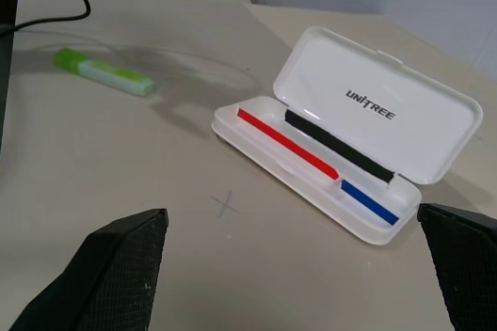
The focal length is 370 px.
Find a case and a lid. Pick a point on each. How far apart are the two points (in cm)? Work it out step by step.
Case: at (376, 113), depth: about 35.4 cm
Lid: at (403, 118), depth: about 34.3 cm
Gap in the image plane: about 2.3 cm
Depth gap = 35.4 - 34.3 = 1.1 cm
Distance = sqrt(gap in the image plane^2 + depth gap^2) = sqrt(2.3^2 + 1.1^2) = 2.5 cm
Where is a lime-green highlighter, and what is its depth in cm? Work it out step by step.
Position in the image: (70, 60)
Edge pixels: (54, 55), (152, 89)
Size in the image = sqrt((152 - 54)^2 + (89 - 55)^2) = 104 px
Physical size: about 11.3 cm
Distance = focal length * physical size / size in the image = 370 * 11.3 / 104 = 40.2 cm
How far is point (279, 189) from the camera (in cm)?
32.7
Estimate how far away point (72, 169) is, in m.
0.299
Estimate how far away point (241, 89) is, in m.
0.467
